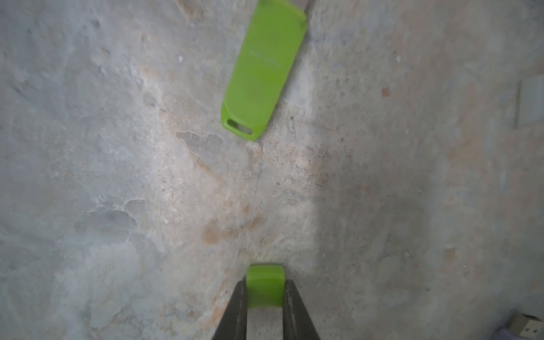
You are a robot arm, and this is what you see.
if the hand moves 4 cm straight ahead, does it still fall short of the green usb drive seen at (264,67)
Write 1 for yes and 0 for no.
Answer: 0
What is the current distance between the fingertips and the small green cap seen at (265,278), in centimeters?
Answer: 1.2
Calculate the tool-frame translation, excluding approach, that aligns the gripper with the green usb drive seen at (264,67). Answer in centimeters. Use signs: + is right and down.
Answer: (-0.1, -9.1)
